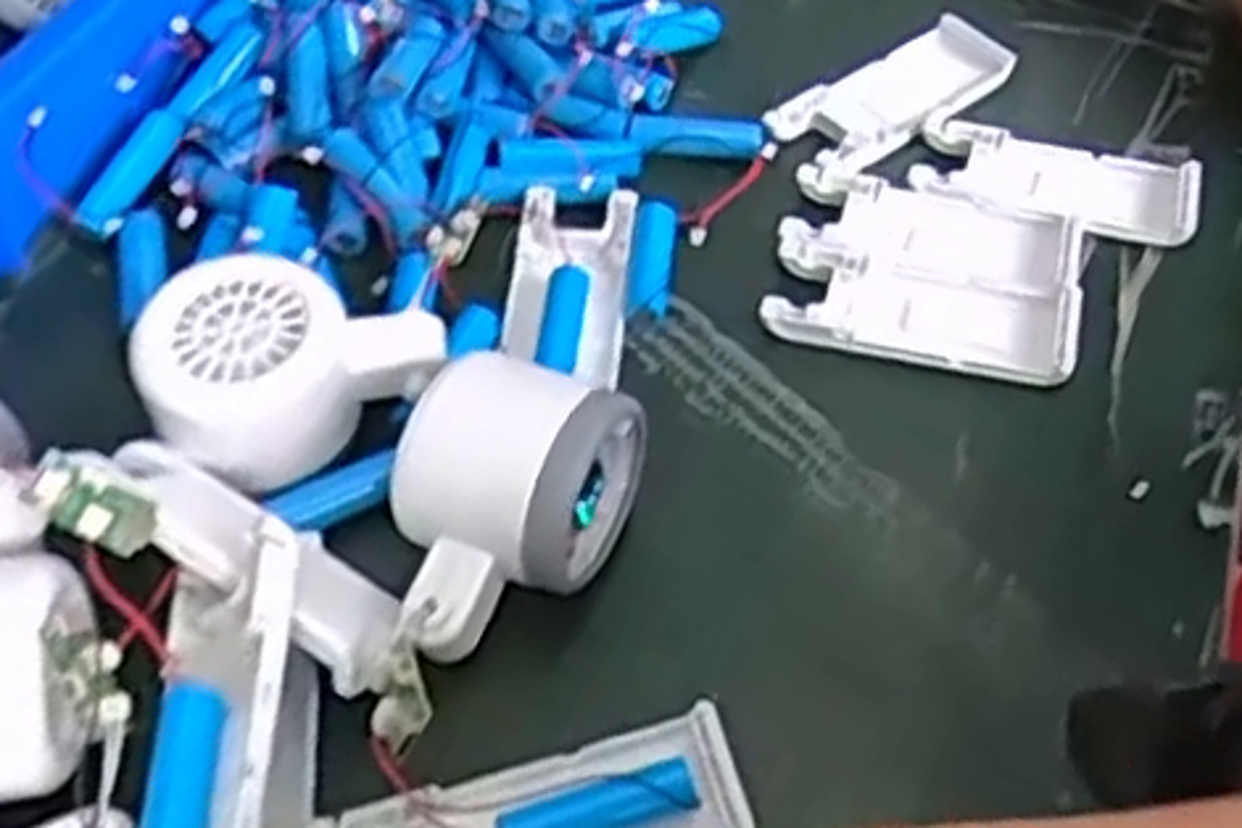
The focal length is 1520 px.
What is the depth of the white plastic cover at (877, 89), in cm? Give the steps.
Endpoints: (776, 143), (983, 32)
Physical size ≈ 9.2 cm
Apparent size = √((983 - 776)² + (143 - 32)²) = 235 px
Distance = focal length × physical size / apparent size = 1520 × 9.2 / 235 = 59.5 cm
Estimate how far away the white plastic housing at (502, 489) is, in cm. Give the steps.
Endpoints: (466, 355), (464, 656)
Physical size ≈ 8.5 cm
Apparent size = √((466 - 464)² + (656 - 355)²) = 301 px
Distance = focal length × physical size / apparent size = 1520 × 8.5 / 301 = 42.9 cm
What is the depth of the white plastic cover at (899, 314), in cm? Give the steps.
Endpoints: (766, 297), (1077, 352)
Physical size ≈ 10.7 cm
Apparent size = √((1077 - 766)² + (352 - 297)²) = 316 px
Distance = focal length × physical size / apparent size = 1520 × 10.7 / 316 = 51.5 cm
